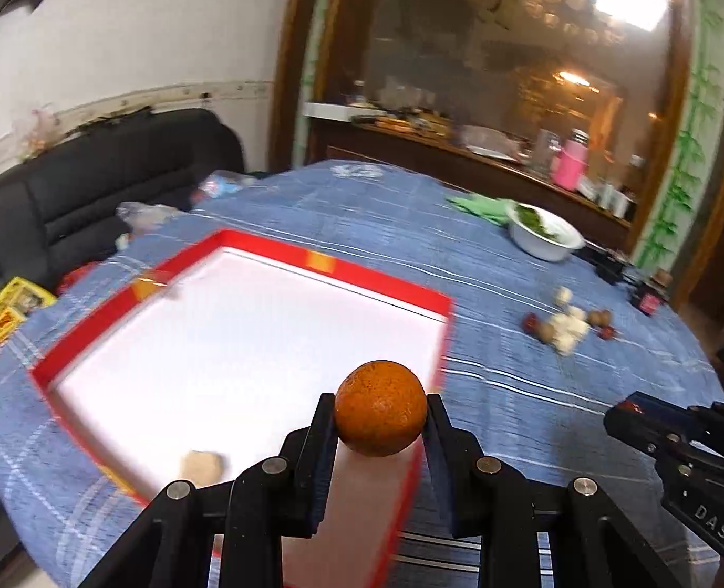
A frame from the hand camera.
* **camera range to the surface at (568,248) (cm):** 44.5
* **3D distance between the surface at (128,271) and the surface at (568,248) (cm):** 60.6
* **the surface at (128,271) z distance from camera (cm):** 27.6
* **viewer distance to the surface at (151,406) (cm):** 17.2
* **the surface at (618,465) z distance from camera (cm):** 17.7
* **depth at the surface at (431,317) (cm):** 30.2
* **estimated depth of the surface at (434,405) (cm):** 10.2
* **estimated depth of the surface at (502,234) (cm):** 54.6
